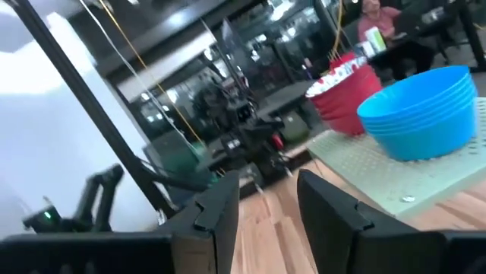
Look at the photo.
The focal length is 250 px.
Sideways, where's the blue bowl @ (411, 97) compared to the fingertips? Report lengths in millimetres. 218 millimetres to the right
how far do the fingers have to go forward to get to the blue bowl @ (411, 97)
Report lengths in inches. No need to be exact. 9 inches
